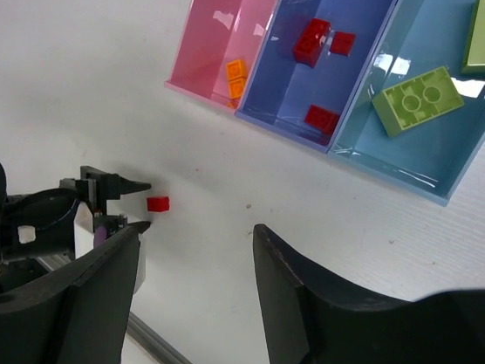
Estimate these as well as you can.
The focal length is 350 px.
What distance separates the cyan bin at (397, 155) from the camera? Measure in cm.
26.8 centimeters

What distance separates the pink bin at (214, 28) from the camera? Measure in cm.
30.9 centimeters

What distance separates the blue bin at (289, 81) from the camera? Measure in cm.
30.5 centimeters

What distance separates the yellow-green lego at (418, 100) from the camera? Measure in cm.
23.8 centimeters

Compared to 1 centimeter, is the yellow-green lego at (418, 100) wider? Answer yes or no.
yes

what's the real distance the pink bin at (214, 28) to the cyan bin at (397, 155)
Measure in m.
0.189 meters

